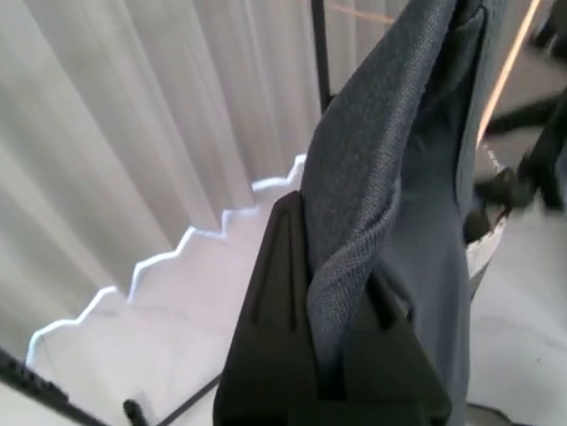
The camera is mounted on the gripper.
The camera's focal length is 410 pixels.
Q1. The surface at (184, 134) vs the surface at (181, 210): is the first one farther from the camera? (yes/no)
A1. no

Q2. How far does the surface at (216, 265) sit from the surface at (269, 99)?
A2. roughly 2.1 feet

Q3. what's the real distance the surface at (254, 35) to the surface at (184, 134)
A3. Somewhere around 1.3 feet.

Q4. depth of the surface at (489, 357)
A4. The camera is 3.6 feet from the surface at (489, 357).

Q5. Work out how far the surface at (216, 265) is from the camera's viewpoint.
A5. Estimated at 4.8 feet.

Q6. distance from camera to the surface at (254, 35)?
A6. Roughly 4.2 feet from the viewpoint.

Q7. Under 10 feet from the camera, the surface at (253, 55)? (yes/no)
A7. yes

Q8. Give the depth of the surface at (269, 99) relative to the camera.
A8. About 4.8 feet.

